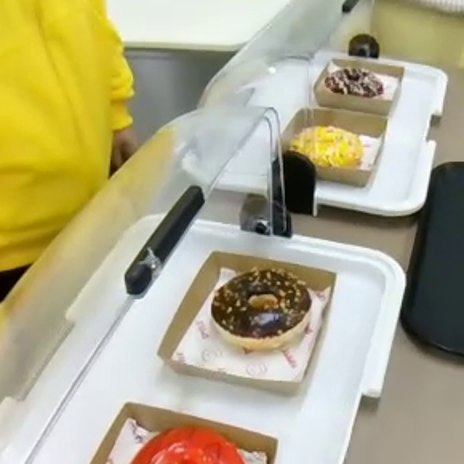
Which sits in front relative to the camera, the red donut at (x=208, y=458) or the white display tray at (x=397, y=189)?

The red donut.

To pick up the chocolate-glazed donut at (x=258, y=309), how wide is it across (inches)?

3.5in.

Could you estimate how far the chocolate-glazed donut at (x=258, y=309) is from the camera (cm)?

51.8cm.

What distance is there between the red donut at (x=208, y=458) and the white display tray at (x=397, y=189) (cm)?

44.1cm.

